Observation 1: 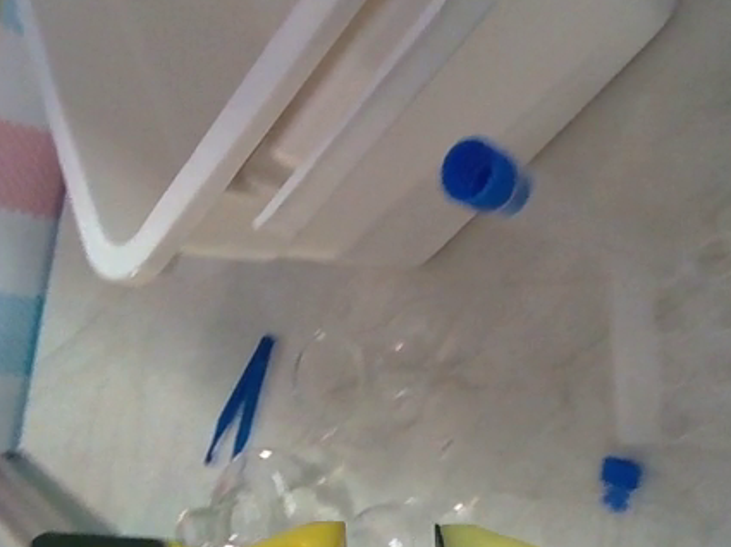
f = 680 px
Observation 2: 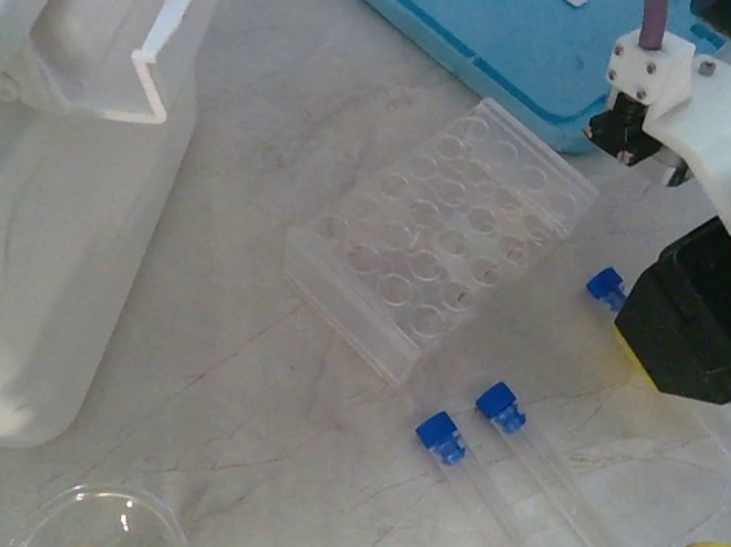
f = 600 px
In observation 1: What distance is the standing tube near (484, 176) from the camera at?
15.2 cm
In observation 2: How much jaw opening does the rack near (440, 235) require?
7.5 cm
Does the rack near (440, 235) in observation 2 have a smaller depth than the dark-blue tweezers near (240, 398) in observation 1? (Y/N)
Y
